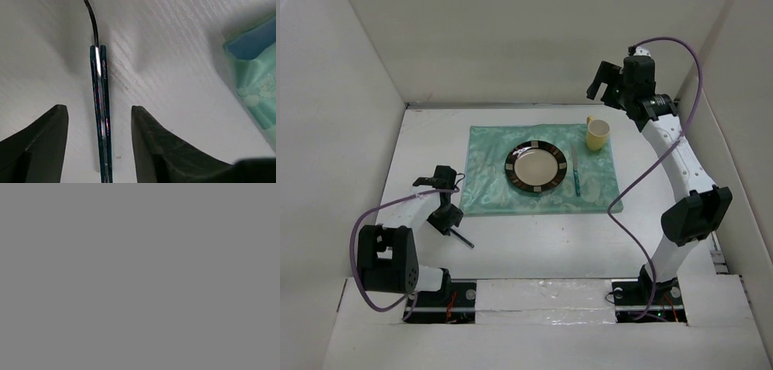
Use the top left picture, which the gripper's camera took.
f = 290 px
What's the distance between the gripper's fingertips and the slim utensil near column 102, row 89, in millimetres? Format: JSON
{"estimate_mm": 13}
